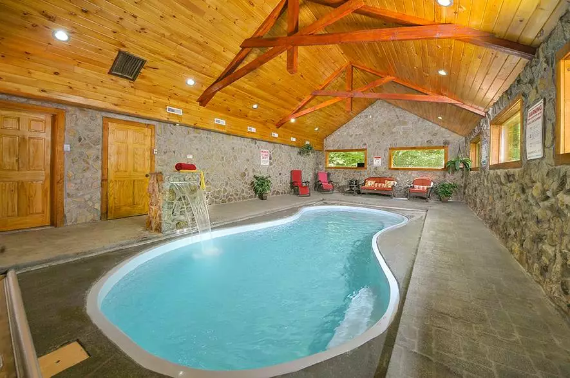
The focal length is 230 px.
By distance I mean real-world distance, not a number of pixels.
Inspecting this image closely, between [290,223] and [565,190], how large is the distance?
4.22 m

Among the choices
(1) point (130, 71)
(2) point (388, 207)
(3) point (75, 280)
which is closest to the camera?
(3) point (75, 280)

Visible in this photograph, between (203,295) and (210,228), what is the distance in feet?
5.71

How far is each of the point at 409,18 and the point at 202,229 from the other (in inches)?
177

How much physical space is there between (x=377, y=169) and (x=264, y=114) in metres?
5.52

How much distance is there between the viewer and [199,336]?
1906 mm

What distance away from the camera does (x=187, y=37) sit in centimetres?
413

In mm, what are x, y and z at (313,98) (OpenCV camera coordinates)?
(932, -2965, 7695)

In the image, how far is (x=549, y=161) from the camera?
7.09 ft

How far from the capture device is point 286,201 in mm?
7719

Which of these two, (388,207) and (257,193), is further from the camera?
(257,193)

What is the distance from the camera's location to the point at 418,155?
9.40 metres

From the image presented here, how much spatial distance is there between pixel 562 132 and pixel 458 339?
194 cm

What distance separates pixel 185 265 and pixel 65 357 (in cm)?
190

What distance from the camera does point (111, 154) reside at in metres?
4.73

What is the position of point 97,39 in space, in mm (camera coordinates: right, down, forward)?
(-2858, -2278, 3568)

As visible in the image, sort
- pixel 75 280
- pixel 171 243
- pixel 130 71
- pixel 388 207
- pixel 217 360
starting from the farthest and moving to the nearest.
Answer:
pixel 388 207 → pixel 130 71 → pixel 171 243 → pixel 75 280 → pixel 217 360

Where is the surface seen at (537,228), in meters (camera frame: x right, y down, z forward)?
(2.54, 0.40, 2.35)

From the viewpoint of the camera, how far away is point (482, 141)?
5434mm

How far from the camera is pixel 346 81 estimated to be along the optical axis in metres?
7.16

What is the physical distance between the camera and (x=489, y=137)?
15.5ft

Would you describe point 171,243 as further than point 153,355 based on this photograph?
Yes

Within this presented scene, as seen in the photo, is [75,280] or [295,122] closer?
[75,280]
